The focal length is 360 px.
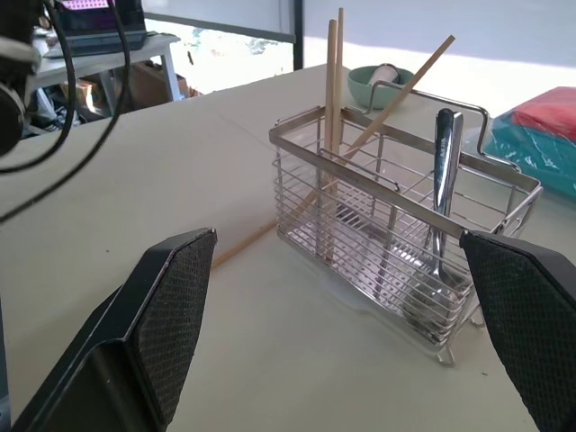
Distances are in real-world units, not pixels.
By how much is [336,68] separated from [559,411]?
0.34 m

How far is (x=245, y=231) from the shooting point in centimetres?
42.4

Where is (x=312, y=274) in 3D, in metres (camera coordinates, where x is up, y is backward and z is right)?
(-0.060, -0.369, 0.030)

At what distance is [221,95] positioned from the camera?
77.2 cm

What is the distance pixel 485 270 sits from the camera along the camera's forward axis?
3.54 inches

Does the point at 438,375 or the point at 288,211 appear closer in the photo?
the point at 438,375

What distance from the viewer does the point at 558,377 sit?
0.07 meters

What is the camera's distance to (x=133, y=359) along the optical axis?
58 millimetres

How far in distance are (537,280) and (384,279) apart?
24.4 centimetres

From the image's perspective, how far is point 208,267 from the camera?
97mm

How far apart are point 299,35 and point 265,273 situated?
1125mm

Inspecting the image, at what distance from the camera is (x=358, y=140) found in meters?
0.31

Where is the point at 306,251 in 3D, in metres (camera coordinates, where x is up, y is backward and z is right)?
(-0.038, -0.383, 0.024)

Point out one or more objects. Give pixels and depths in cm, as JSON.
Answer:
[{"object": "metal spoon", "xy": [445, 166], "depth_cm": 27.9}]

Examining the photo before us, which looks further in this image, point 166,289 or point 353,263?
point 353,263

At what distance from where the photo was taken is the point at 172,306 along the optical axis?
72mm

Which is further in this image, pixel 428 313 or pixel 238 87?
pixel 238 87

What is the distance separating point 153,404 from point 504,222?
0.708ft
